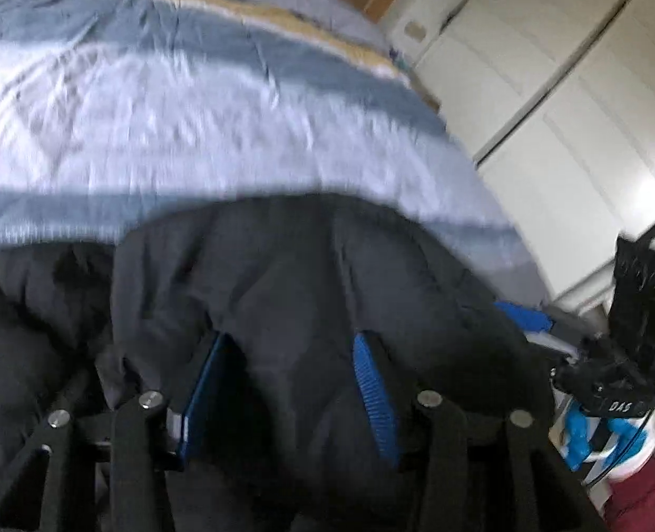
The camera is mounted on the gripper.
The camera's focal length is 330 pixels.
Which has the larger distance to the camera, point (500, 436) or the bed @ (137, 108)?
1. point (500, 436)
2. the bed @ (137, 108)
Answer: 2. the bed @ (137, 108)
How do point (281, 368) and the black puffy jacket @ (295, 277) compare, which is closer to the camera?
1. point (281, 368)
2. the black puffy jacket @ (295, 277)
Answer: 1. point (281, 368)
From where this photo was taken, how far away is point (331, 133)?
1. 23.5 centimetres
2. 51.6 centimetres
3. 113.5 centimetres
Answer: 2. 51.6 centimetres
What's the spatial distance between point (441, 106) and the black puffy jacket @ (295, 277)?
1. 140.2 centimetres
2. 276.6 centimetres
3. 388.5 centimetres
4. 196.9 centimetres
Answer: 4. 196.9 centimetres
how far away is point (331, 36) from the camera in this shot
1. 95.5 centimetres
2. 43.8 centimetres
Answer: 1. 95.5 centimetres
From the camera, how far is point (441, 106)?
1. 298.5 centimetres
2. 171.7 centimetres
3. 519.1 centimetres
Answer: 2. 171.7 centimetres
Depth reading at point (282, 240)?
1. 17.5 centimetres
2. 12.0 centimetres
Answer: 1. 17.5 centimetres
